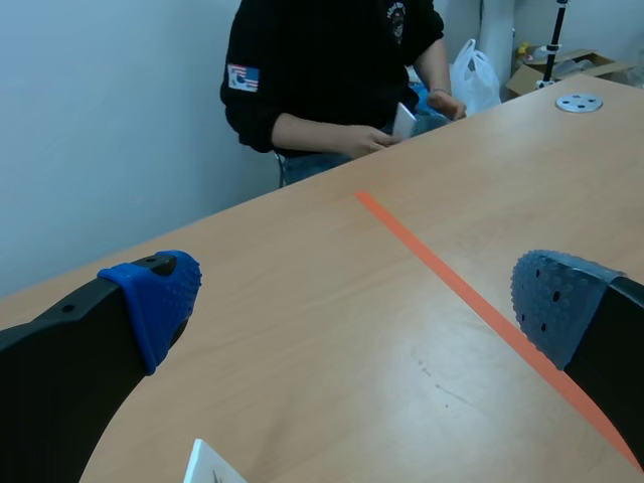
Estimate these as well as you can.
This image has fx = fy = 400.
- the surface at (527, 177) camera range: 59 cm
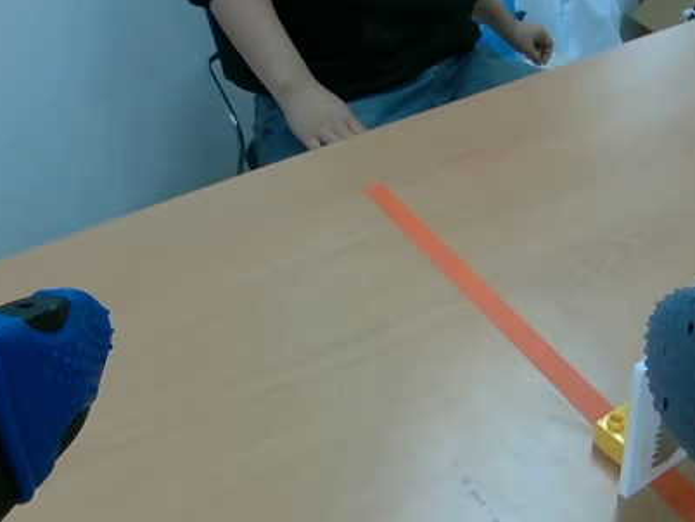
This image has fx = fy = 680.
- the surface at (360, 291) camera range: 52 cm
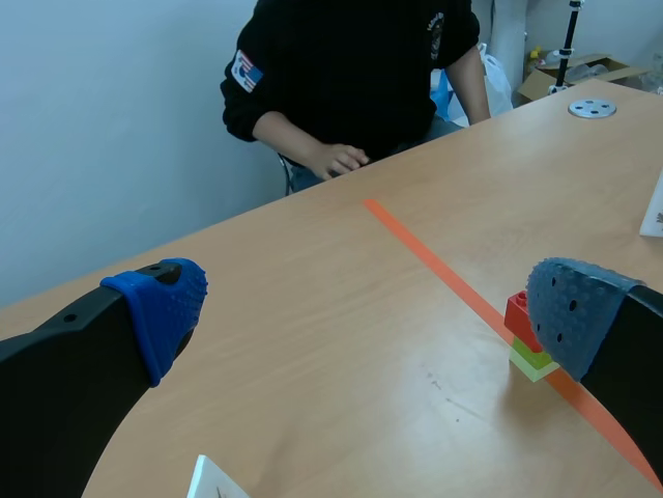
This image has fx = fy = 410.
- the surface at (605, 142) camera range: 65 cm
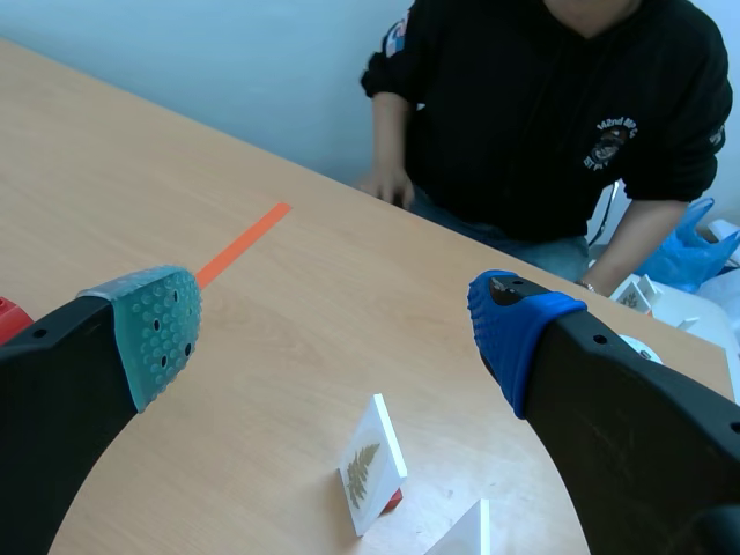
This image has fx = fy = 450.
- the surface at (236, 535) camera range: 33 cm
